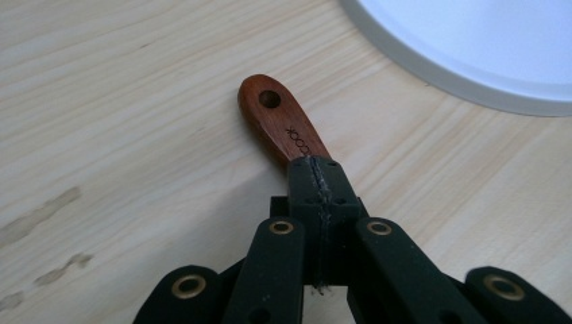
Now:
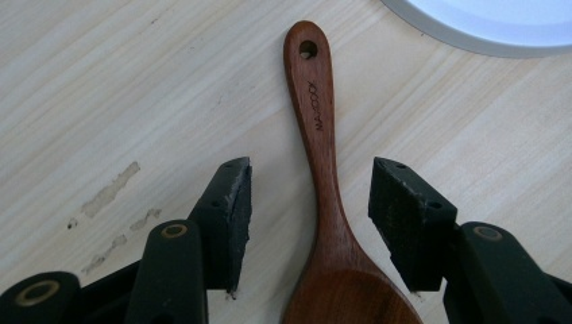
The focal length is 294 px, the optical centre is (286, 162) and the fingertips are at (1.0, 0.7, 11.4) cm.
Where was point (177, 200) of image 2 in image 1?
[119, 244]
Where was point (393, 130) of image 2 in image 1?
[408, 175]
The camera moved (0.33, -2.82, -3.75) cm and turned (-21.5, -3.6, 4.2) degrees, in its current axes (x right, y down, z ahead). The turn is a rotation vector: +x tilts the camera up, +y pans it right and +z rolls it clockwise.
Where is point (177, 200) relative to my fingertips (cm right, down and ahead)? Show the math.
Same point in image 1: (119, 244)
Lens distortion: small
Corrected for the turn = (119, 244) rotated by (21.5, 3.6, -4.2) degrees = (150, 141)
Shift in y = 141 - 200 = -59 px
Pixels from centre = 141 - 162 = -21 px
Depth = (focal length * move down - pixels from centre * move ahead) / shift = (294 * (-2.82) - (-21) * (-3.75)) / (-59) = (-829.08 - 78.75) / (-59) = -907.83 / (-59) = 15.4 cm
Right of the camera = (x - centre x) * depth / focal length = (177 - 286) * 15.4 / 294 = -5.7 cm
Down from the camera = (y - centre y) * depth / focal length = (200 - 162) * 15.4 / 294 = 2.0 cm
Offset = (right, down, depth) - fingertips = (-5.7, 2.0, 15.4) - (1.0, 0.7, 11.4) = (-6.7, 1.3, 4.0) cm
Between the fingers? no
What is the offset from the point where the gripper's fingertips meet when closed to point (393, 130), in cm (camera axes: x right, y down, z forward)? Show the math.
Same point in image 1: (408, 175)
Lens distortion: small
Corrected for the turn = (408, 175) rotated by (21.5, 3.6, -4.2) degrees = (435, 49)
Shift in y = 49 - 130 = -81 px
Pixels from centre = 49 - 162 = -113 px
Depth = (focal length * move down - pixels from centre * move ahead) / shift = (294 * (-2.82) - (-113) * (-3.75)) / (-81) = (-829.08 - 423.75) / (-81) = -1252.83 / (-81) = 15.5 cm
Right of the camera = (x - centre x) * depth / focal length = (393 - 286) * 15.5 / 294 = 5.6 cm
Down from the camera = (y - centre y) * depth / focal length = (130 - 162) * 15.5 / 294 = -1.7 cm
Offset = (right, down, depth) - fingertips = (5.6, -1.7, 15.5) - (1.0, 0.7, 11.4) = (4.6, -2.4, 4.1) cm
Between the fingers? no
